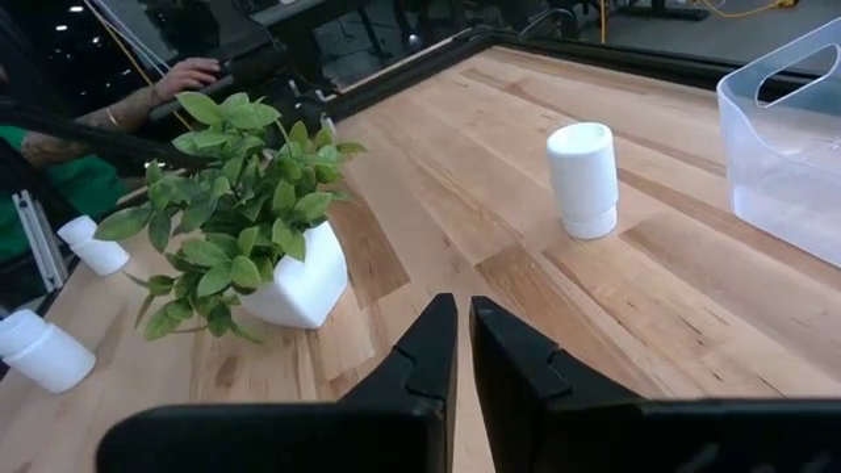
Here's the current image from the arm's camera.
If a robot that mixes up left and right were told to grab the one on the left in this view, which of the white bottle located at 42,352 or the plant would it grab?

the plant

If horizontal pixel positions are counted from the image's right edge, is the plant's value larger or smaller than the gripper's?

larger

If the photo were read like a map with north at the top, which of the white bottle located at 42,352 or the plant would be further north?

the plant

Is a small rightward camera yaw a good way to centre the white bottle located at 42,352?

no

